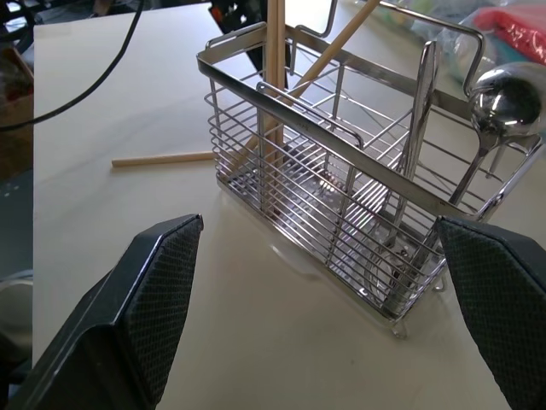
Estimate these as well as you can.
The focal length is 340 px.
The point at 26,360 farther than the point at 171,298 by? (in cm) Round it. Answer in JSON.

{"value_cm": 31}

distance camera the point at 308,252
(in cm) Round it. Answer in JSON.

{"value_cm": 29}

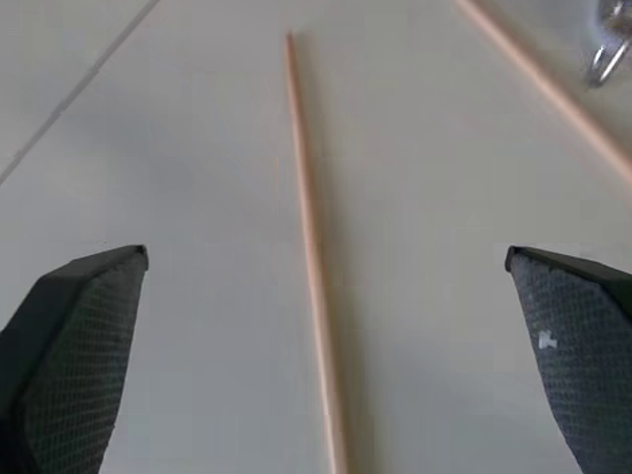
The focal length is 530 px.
The point at 564,172 farther than the point at 110,391 by? (in cm) Round it. Answer in JSON.

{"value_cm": 11}

distance camera the point at 320,333
(in cm) Round it. Answer in JSON.

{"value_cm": 17}

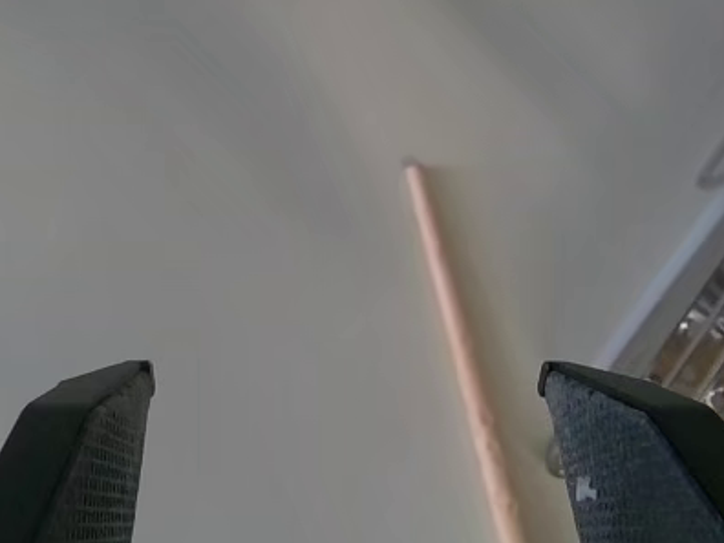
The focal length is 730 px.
distance camera the point at 558,95
(in cm) Round it. Answer in JSON.

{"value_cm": 19}

